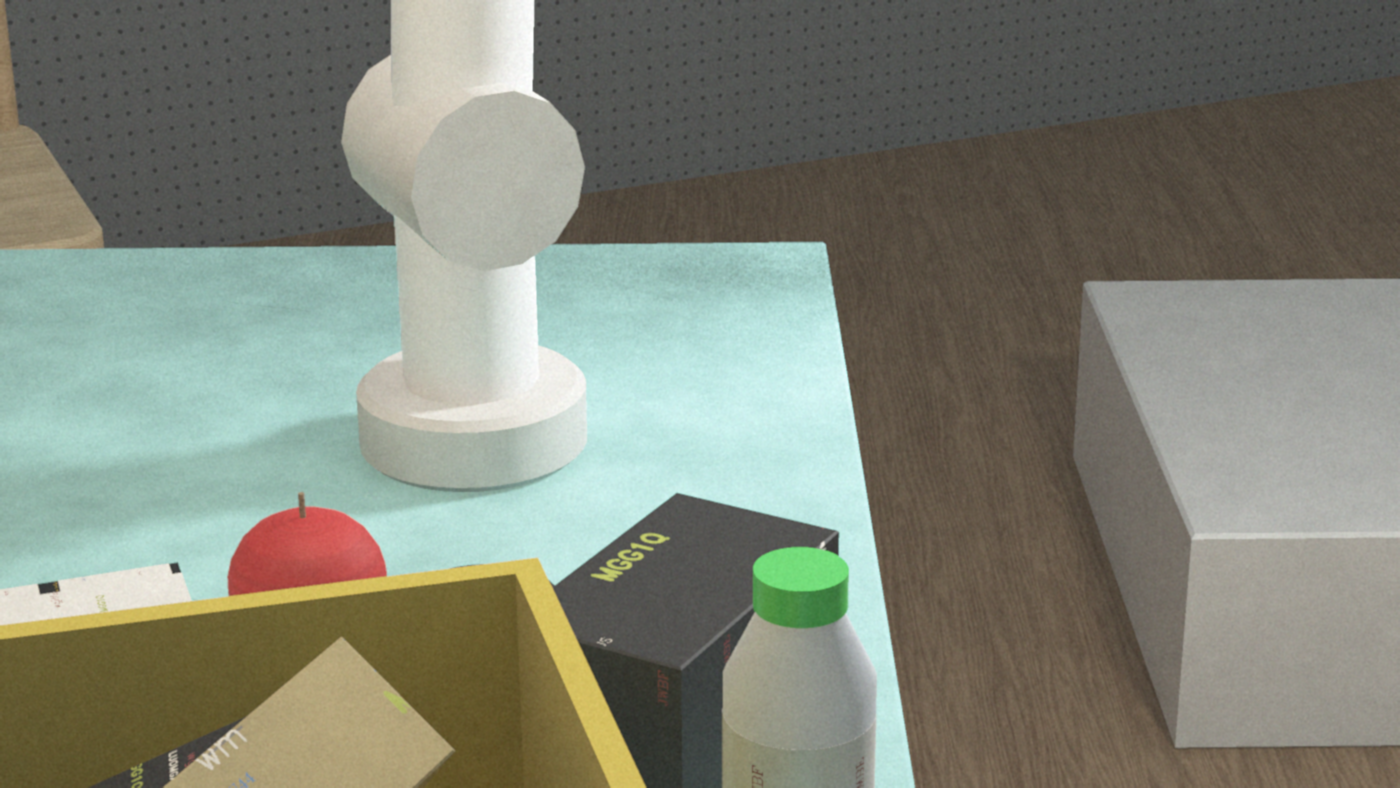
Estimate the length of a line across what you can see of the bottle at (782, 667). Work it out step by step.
Actual size ≈ 4.7 cm
Endpoints: (725, 667), (873, 667)
Apparent size = 873 − 725 = 148 px
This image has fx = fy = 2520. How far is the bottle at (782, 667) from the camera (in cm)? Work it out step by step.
Depth = focal length × actual size / apparent size = 2520 × 4.7 / 148 = 80.0 cm
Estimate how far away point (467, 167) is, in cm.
107.8
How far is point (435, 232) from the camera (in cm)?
108.1
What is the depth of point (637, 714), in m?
0.854
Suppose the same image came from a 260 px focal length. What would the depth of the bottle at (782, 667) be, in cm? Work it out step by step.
Depth = focal length × actual size / apparent size = 260 × 4.7 / 148 = 8.3 cm
